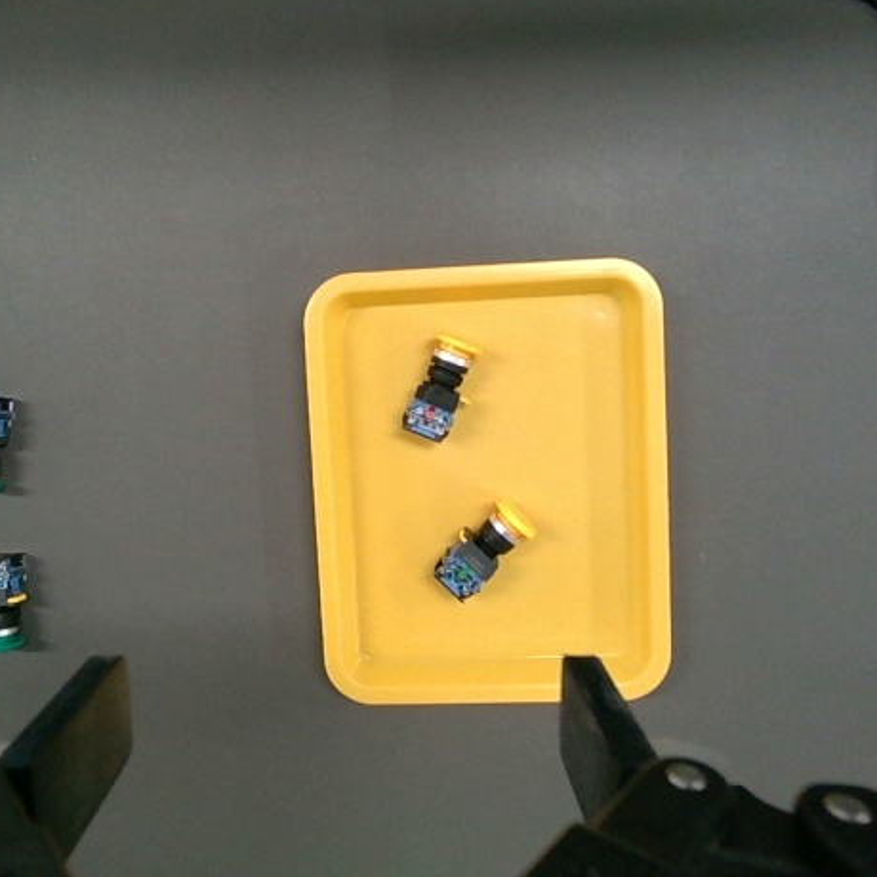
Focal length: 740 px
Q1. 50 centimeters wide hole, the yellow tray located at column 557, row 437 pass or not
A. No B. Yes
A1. B. Yes

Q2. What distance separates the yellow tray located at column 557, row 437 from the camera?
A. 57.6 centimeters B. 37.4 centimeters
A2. A. 57.6 centimeters

